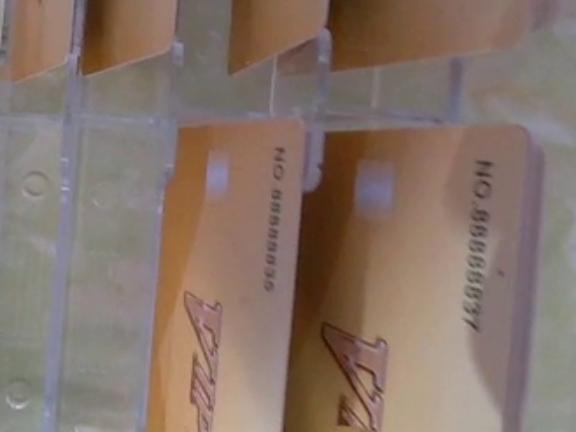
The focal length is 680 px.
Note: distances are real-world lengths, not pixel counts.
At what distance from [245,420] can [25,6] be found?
0.133 m

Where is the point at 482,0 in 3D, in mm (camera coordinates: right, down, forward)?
(28, -31, 100)

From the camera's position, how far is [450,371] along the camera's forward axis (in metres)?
0.103

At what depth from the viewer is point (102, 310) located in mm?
202

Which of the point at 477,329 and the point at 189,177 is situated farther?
the point at 189,177

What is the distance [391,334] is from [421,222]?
0.74 inches

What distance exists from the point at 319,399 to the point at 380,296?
0.024m

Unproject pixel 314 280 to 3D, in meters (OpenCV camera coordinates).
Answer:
(0.005, 0.012, 0.126)

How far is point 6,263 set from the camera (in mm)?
199

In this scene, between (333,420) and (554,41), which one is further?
(554,41)

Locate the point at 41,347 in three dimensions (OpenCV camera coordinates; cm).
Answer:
(-7.4, 3.9, 20.1)

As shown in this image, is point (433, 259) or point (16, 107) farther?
point (16, 107)

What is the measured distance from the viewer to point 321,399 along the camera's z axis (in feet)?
0.403

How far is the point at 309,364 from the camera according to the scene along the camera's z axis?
0.414ft

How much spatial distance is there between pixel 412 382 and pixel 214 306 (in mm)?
42

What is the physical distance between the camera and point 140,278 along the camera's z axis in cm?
20.3

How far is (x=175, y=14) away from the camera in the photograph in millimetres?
131

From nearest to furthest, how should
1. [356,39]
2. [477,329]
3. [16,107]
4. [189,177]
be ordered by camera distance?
[477,329] → [356,39] → [189,177] → [16,107]

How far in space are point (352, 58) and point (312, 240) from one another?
3.4 cm

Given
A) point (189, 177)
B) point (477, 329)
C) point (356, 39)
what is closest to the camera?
point (477, 329)

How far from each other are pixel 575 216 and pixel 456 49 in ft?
0.433

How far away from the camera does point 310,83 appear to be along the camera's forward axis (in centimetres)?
11.5

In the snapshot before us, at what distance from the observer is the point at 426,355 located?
0.106 metres
